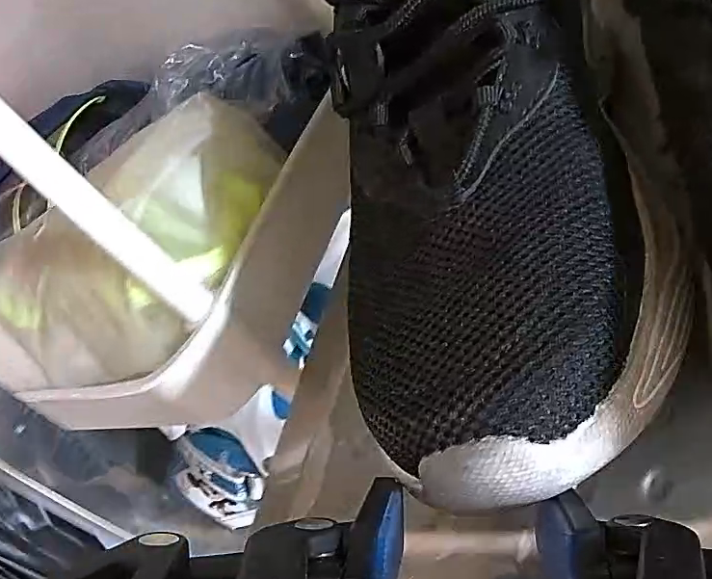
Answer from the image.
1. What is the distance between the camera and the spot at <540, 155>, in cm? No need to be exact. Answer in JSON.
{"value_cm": 18}
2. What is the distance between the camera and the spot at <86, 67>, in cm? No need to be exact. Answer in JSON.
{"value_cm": 48}
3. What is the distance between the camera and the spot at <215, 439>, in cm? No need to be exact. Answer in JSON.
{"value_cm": 48}
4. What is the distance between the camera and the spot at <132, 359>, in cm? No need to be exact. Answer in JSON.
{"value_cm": 30}
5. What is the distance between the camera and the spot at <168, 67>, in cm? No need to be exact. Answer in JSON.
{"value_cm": 39}
